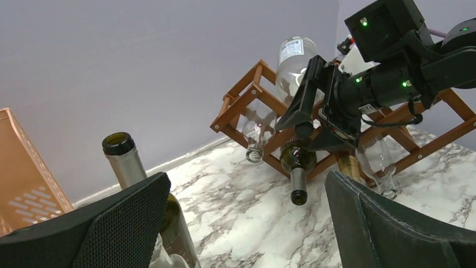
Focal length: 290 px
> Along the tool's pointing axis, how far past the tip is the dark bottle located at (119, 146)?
88 mm
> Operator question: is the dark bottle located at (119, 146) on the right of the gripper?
no
